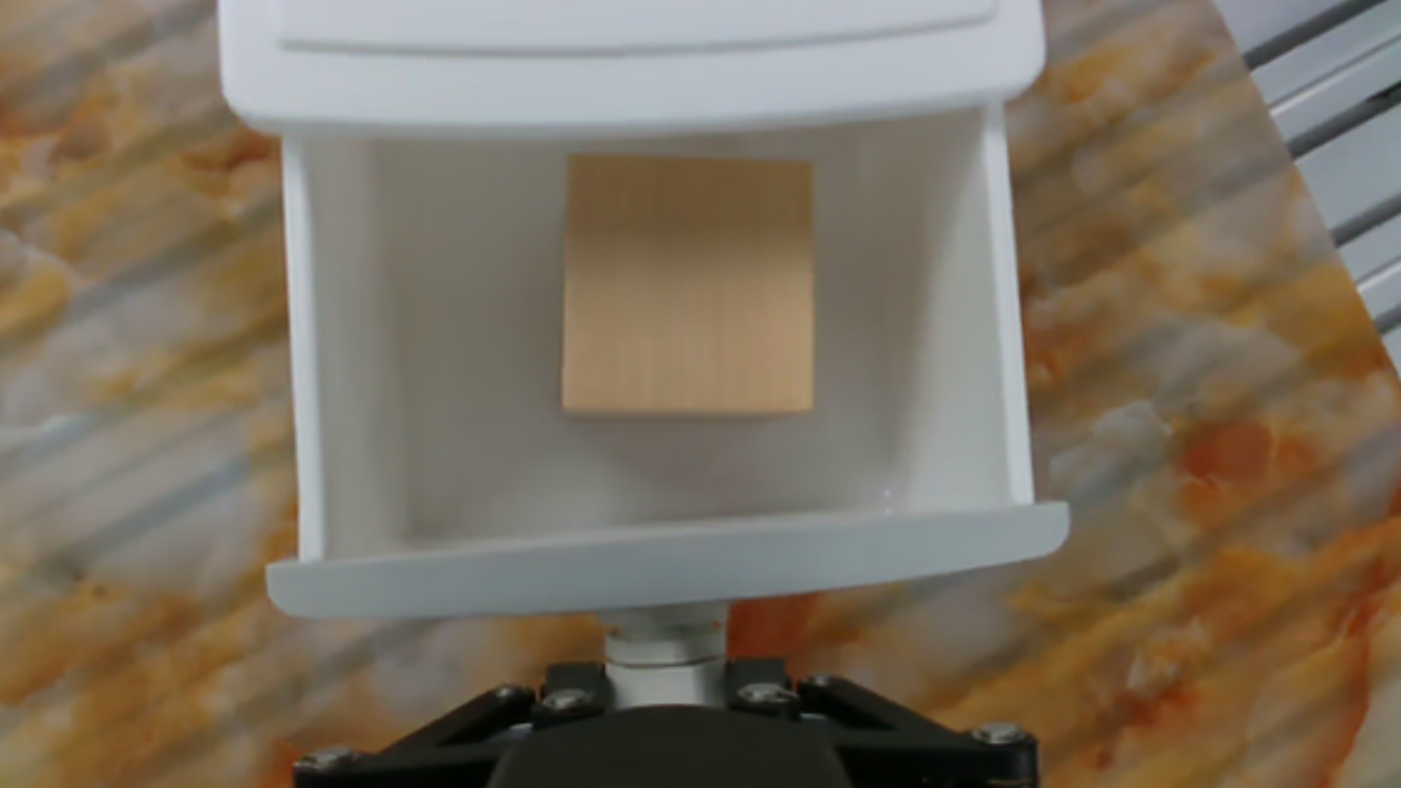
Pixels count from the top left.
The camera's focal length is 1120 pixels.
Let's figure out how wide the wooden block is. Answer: 2.3 in
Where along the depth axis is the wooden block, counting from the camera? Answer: 10.5 in
